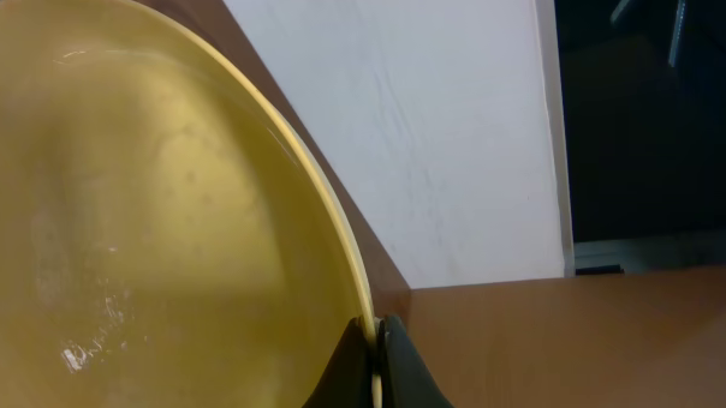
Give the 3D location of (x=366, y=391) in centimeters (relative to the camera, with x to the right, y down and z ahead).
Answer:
(0.1, 3.2, 6.6)

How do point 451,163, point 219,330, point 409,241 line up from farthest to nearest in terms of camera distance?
point 409,241
point 451,163
point 219,330

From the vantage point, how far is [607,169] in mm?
744

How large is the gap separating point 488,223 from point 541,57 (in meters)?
0.342

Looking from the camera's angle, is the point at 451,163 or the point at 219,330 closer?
the point at 219,330

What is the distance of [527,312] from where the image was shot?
823 millimetres

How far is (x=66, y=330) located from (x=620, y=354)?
2.800 feet

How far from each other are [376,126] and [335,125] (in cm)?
6.5

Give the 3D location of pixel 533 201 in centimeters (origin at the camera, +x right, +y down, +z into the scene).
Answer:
(30.5, -0.5, 69.5)

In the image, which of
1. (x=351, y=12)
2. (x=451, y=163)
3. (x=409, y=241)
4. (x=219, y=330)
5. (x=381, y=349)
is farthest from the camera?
(x=409, y=241)

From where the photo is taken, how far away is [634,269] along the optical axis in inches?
31.50

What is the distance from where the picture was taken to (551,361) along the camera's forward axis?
746 mm

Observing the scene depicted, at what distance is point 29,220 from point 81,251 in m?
0.019

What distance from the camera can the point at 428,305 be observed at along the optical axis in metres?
0.916

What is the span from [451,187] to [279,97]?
0.329m

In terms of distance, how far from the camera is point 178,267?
4.52 inches

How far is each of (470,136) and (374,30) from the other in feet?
0.726

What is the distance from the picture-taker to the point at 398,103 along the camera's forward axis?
56.9cm

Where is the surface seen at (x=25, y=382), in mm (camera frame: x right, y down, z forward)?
(-110, 58, 127)

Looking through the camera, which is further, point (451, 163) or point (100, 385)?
point (451, 163)

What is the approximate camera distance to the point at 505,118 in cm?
57.0

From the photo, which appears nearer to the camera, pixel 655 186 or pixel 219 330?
pixel 219 330

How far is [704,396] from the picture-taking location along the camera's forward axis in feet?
2.072
